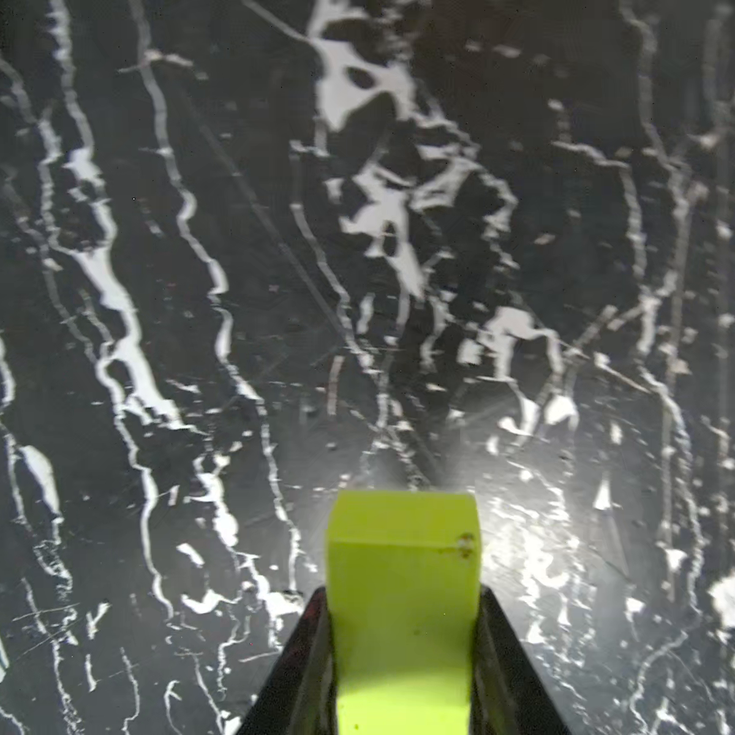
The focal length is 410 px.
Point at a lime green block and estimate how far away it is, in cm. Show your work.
Pixel: (403, 539)
Edges: (330, 612), (476, 612)
Span in the image = 476 - 330 = 146 px
Physical span ≈ 2.6 cm
Depth = focal length * physical span / span in the image = 410 * 2.6 / 146 = 7.3 cm
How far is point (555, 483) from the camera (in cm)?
13.7
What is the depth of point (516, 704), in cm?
6.2
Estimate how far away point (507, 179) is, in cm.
12.1
